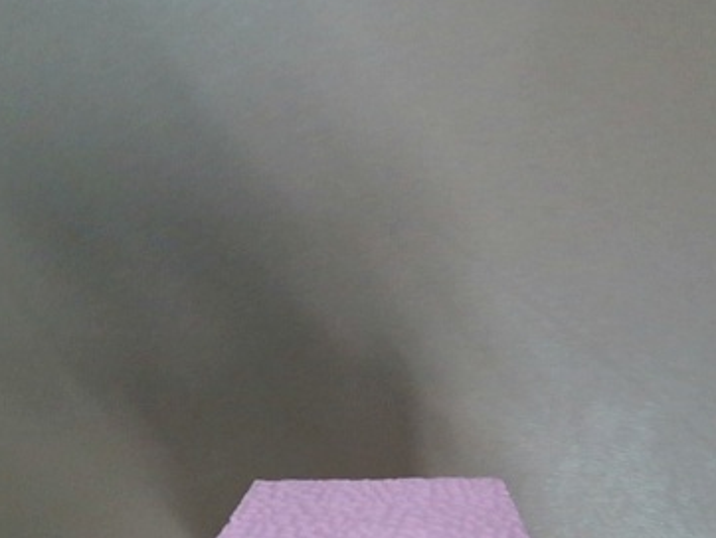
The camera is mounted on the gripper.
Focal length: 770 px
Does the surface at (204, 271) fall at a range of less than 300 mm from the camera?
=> Yes
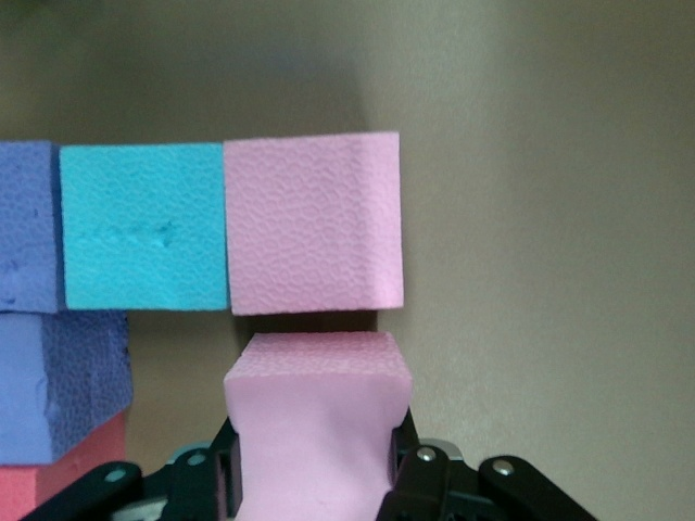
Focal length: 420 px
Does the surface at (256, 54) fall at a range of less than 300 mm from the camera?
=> Yes
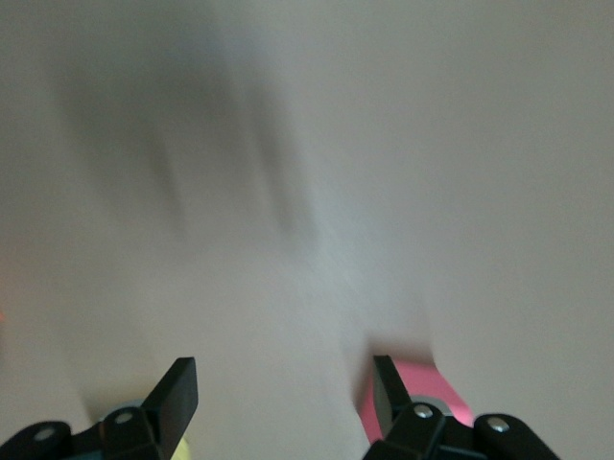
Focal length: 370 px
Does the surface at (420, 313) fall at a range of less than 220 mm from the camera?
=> No
